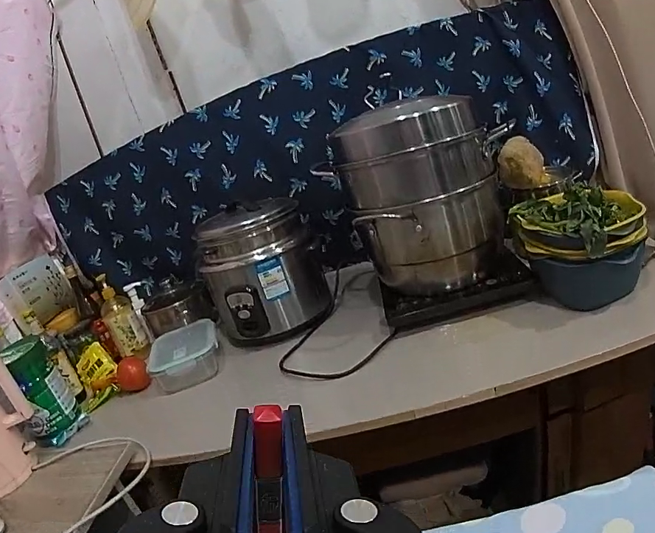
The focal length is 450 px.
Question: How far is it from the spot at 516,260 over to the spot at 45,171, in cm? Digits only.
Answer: 124.2

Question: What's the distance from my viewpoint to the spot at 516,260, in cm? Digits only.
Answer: 80.7

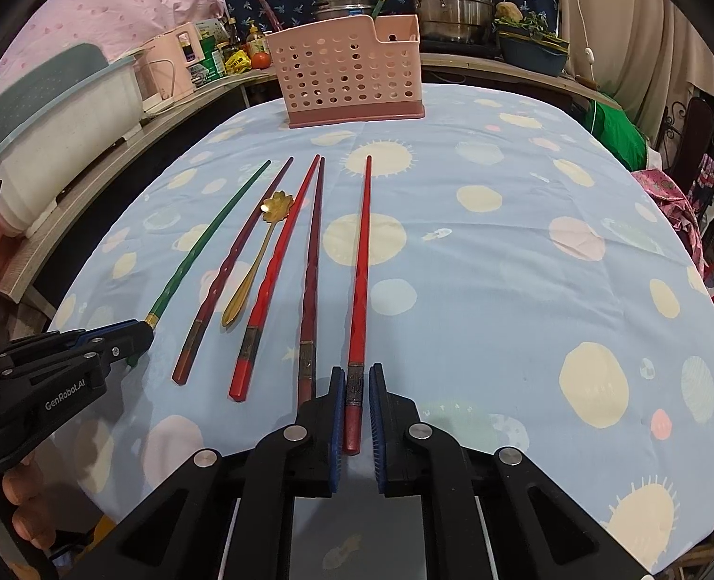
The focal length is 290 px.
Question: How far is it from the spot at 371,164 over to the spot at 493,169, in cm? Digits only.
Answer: 10.9

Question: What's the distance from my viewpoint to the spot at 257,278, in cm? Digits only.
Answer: 17.7

